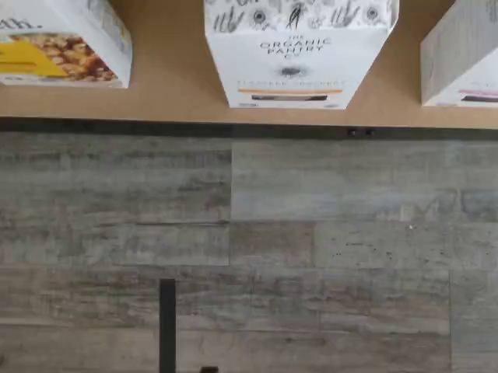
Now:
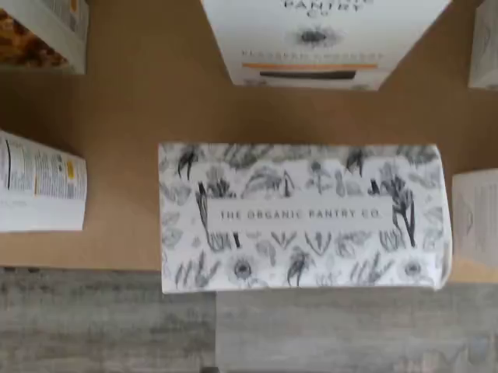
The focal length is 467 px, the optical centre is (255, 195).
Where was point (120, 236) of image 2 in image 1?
[158, 93]
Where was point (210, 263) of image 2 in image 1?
[237, 14]
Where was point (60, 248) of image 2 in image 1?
[110, 103]
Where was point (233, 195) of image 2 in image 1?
out of view
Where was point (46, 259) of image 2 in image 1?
[99, 111]
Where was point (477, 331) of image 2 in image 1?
[445, 187]
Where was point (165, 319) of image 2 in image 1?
[189, 181]
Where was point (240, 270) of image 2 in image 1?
[257, 18]
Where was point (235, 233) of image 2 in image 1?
out of view
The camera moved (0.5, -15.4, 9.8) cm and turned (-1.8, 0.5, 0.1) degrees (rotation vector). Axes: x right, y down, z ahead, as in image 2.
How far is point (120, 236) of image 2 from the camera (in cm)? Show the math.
Same point in image 1: (158, 93)
Lens distortion: small
With the camera's turn undone = (158, 93) rotated by (1.8, -0.5, -0.1) degrees = (153, 77)
Parallax in y = 77 − 236 = -159 px
Pixels from centre = 77 − 195 = -118 px
Depth = (focal length × move down − pixels from centre × move ahead) ÷ parallax = (467 × (-15.4) − (-118) × 9.8) ÷ (-159) = (-7191.8 − (-1156.4)) ÷ (-159) = -6035.4 ÷ (-159) = 38.0 cm
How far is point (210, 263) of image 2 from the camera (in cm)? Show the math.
Same point in image 1: (237, 14)
Lens distortion: small
With the camera's turn undone = (237, 14) rotated by (1.8, -0.5, -0.1) degrees = (232, -3)
Parallax in y = -3 − 263 = -266 px
Pixels from centre = -3 − 195 = -198 px
Depth = (focal length × move down − pixels from centre × move ahead) ÷ parallax = (467 × (-15.4) − (-198) × 9.8) ÷ (-266) = (-7191.8 − (-1940.4)) ÷ (-266) = -5251.4 ÷ (-266) = 19.7 cm
